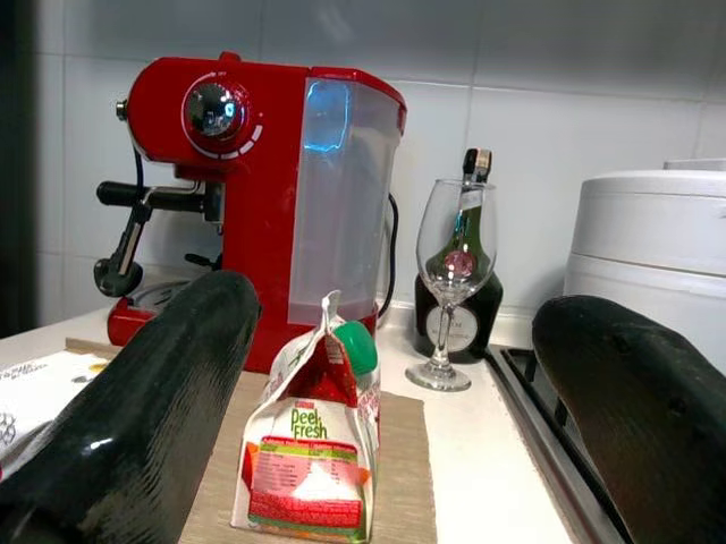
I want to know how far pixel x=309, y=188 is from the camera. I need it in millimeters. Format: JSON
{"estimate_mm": 395}
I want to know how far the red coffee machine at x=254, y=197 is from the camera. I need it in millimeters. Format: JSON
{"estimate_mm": 399}
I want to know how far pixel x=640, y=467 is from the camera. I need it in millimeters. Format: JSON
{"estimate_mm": 71}
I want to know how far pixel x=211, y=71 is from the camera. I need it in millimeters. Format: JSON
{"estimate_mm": 391}
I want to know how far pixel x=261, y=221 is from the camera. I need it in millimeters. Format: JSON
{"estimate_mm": 400}
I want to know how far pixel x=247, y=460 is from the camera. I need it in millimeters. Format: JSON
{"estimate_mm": 211}
